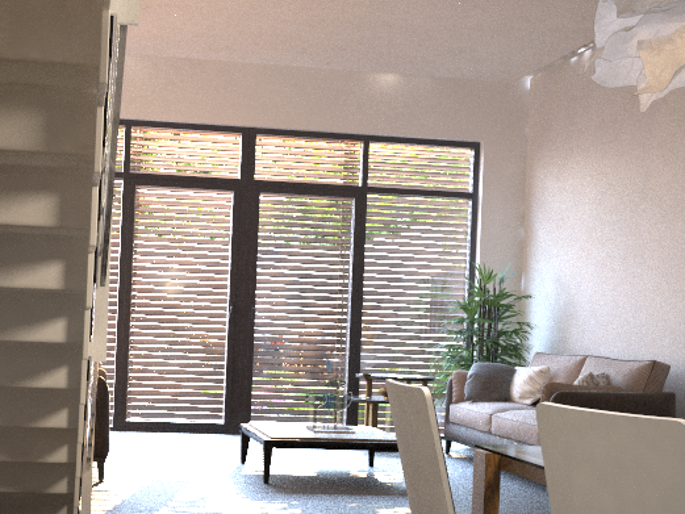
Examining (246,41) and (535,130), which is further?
(535,130)

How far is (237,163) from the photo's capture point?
36.5 ft

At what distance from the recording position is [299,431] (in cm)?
812

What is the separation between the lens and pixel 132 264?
10.8m

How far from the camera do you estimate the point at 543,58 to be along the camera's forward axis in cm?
1025

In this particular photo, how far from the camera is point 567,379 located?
30.5ft

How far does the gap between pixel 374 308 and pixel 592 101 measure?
2.79 meters

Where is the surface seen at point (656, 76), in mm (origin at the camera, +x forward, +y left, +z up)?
(2851, -736, 422)

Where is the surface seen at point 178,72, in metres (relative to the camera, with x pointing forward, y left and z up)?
(10.85, 1.53, 1.71)

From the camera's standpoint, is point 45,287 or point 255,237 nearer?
point 45,287

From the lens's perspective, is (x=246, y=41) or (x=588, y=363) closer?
(x=588, y=363)

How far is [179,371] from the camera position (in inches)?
429

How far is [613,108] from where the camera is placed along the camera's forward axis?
983cm

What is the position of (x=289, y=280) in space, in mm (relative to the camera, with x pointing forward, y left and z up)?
(11174, 507, -228)

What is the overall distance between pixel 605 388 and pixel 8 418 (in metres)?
4.98

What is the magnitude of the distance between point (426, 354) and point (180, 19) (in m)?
4.17

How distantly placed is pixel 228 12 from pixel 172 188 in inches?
96.2

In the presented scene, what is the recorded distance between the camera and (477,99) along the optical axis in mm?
11501

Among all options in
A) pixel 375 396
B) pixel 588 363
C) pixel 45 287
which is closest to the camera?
pixel 45 287

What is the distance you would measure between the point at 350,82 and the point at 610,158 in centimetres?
268

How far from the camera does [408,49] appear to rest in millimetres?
10023

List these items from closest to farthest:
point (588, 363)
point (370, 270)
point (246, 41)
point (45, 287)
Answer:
point (45, 287) → point (588, 363) → point (246, 41) → point (370, 270)

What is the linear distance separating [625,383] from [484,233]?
3.37 m
